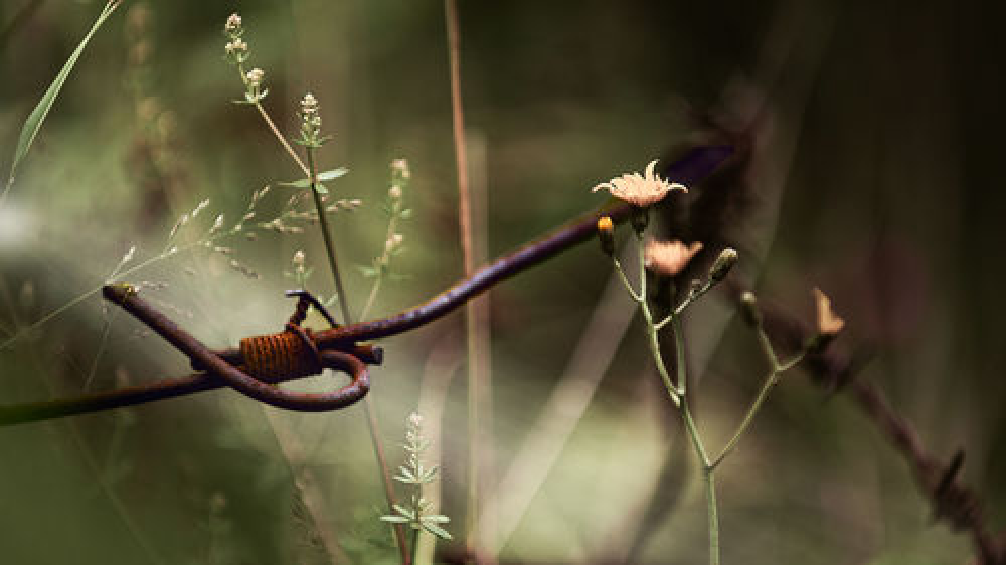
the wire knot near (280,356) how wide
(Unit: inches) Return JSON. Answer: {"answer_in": 0.4}
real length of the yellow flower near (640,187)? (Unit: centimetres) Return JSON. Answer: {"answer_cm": 2.2}
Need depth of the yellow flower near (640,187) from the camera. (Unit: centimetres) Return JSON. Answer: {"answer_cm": 32.3}
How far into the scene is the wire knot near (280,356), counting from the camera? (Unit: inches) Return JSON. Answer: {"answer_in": 12.7}
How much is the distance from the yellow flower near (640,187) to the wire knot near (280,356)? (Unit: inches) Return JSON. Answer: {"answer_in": 3.8}
